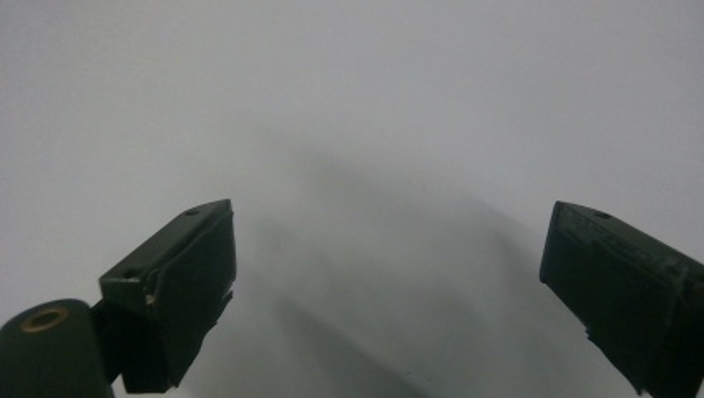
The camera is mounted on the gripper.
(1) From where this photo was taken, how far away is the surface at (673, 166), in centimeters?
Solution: That's 14.9 centimeters.
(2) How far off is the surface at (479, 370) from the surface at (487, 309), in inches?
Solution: Close to 0.8 inches.
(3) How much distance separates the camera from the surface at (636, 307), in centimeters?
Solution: 6.6 centimeters, roughly.
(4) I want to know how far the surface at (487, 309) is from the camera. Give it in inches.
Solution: Close to 4.8 inches.
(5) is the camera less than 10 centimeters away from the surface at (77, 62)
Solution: no
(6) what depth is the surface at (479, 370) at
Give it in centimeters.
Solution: Its depth is about 11.4 centimeters.
